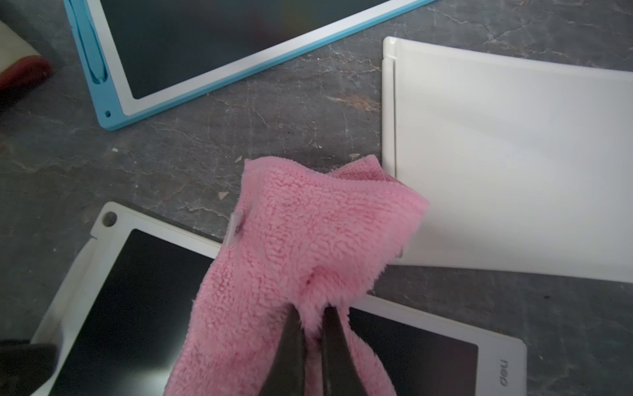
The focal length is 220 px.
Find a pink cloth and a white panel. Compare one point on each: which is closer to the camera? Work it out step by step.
Pink cloth: at (308, 240), depth ≈ 9.1 cm
White panel: at (514, 164), depth ≈ 15.4 cm
Compare the depths: 9.1 < 15.4
Closer to the camera: pink cloth
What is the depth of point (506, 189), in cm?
14.9
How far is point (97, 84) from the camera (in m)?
0.153
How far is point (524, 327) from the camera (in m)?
0.129
